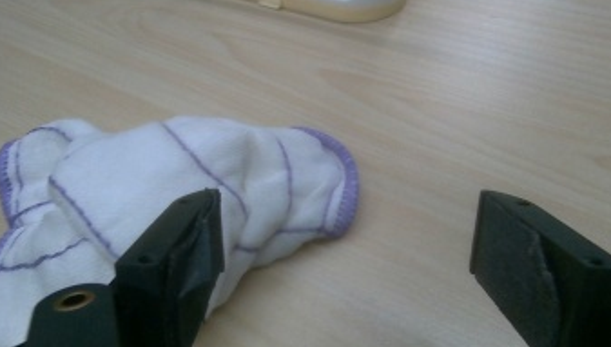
Am I right that the surface at (555, 297) is closer to the camera than the surface at (579, 20), or not?
yes
How much greater is the camera distance to the surface at (387, 88) than to the surface at (535, 200) in meters?
0.053
What's the straight distance from the surface at (555, 297) over to the surface at (528, 238) in meters?
0.012
How far into the scene is the surface at (528, 238), counting from the camera in meters?
0.077
